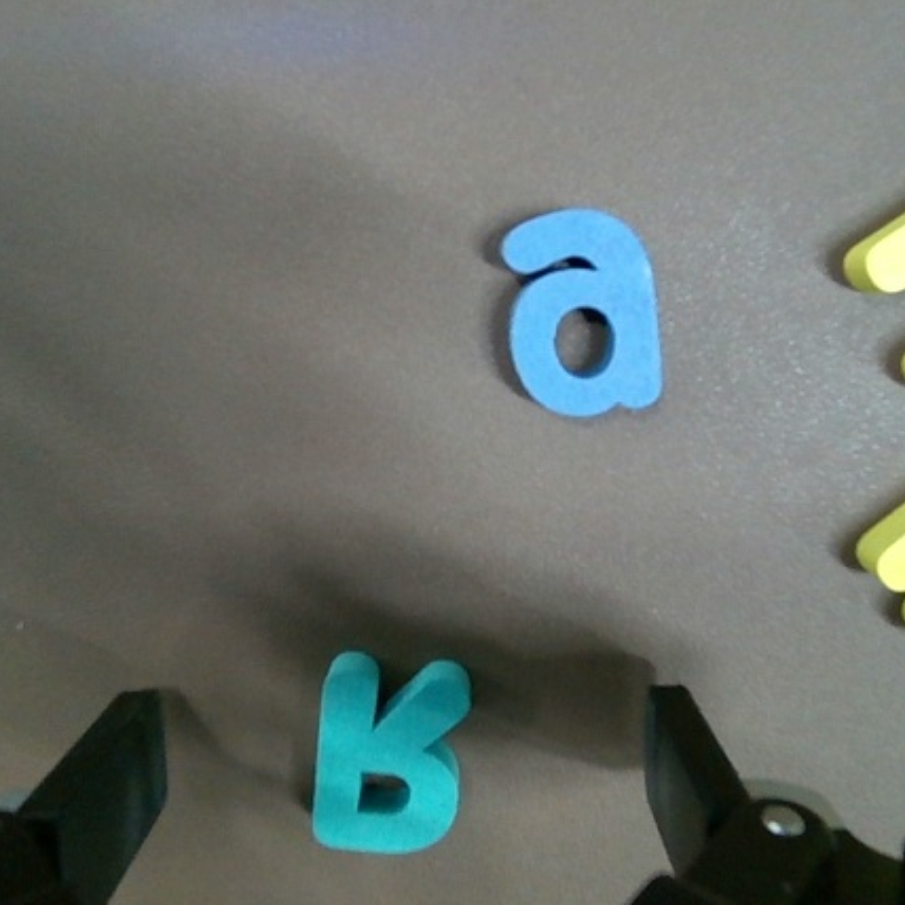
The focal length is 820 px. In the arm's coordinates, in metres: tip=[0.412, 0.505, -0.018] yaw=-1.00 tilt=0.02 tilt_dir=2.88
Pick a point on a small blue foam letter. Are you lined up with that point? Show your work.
Small blue foam letter: pixel (385, 787)
Where the gripper would land: (405, 698)
Offset right in the picture ≈ -0.003 m
Offset up in the picture ≈ -0.010 m
Picture right, in the arm's axes = (cos(yaw), sin(yaw)) = (cos(-1.00), sin(-1.00)) = (0.540, -0.841)
Picture up, in the arm's axes = (-sin(yaw), cos(yaw)) = (0.841, 0.540)
Move = offset right × picture right + offset up × picture up = -0.003 × (0.540, -0.841) + (-0.010) × (0.841, 0.540) = (-0.010, -0.003) m
New position = tip + move = (0.412, 0.505) + (-0.010, -0.003) = (0.402, 0.502) m
Distance to move = √((-0.010)² + (-0.003)²) = 0.010 m
Lined up (within 0.02 m)? 0.010 < 0.02, so yes
